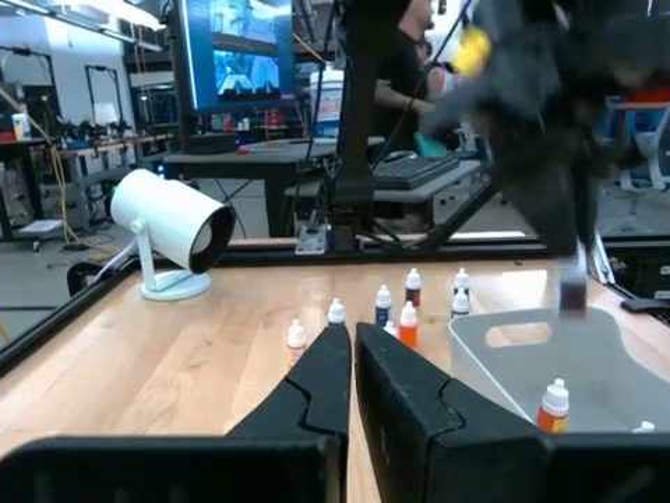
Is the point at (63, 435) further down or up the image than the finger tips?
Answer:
In the image, the point at (63, 435) appears further down.
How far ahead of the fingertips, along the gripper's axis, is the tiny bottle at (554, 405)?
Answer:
Roughly 16.4 centimeters.
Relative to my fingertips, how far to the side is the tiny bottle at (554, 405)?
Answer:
Roughly 16.5 centimeters to the right.
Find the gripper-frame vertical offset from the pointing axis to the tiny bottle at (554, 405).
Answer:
The gripper should go 15.1 centimeters down.
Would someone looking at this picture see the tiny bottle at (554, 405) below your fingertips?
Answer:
Yes.
